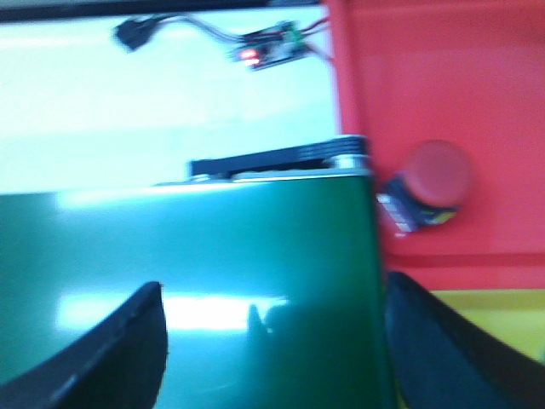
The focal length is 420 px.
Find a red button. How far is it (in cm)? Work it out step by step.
Pixel: (438, 176)
Endpoints: (404, 173), (472, 173)
Size in the image = 472 - 404 = 68 px
Real size ≈ 3.5 cm
Depth = focal length · real size / size in the image = 420 · 3.5 / 68 = 21.6 cm
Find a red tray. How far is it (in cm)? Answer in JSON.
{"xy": [430, 70], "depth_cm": 32.9}
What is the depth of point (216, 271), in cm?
23.0
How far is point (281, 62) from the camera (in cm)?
34.7
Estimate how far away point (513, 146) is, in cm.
30.7
